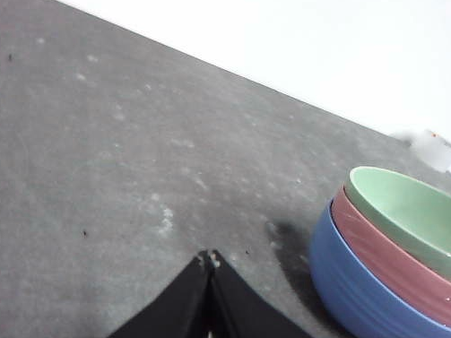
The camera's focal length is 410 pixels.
Operator: What lateral correction lines the TCP up with the green bowl @ (416, 222)?
Robot: right by 7.9 inches
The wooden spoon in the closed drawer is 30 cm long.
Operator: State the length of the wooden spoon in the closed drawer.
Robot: The wooden spoon is 30 cm long.
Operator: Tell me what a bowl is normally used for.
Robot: A bowl is normally used for holding or serving food.
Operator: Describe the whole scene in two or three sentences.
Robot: A stack of nested bowls in blue, pinkish red and pale green sits at the right side of a dark grey, scuffed surface. A black gripper tip shows at the bottom edge, and a small white object is partly visible at the far right. The background beyond the surface is bright white.
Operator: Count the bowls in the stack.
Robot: Three bowls.
